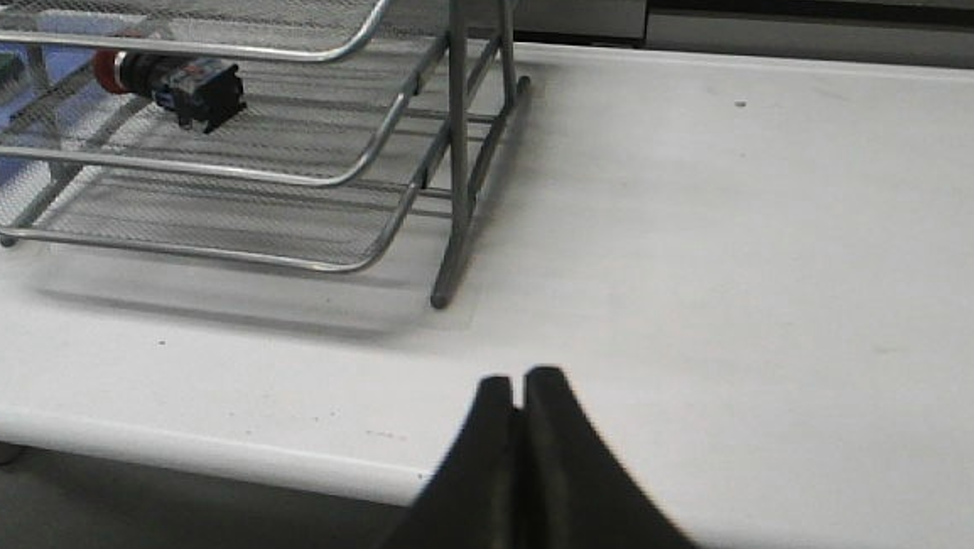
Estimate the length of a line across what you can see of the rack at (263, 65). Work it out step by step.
True size ≈ 31.5 cm
Endpoints: (27, 65), (514, 65)
Size in pixels = 514 - 27 = 487 px
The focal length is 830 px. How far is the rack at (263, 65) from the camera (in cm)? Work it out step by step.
Depth = focal length · true size / size in pixels = 830 · 31.5 / 487 = 53.7 cm
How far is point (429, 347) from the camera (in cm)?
45.5
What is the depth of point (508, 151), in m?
0.61
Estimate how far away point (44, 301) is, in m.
0.49
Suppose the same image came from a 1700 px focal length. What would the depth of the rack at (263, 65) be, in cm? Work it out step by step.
Depth = focal length · true size / size in pixels = 1700 · 31.5 / 487 = 110.0 cm
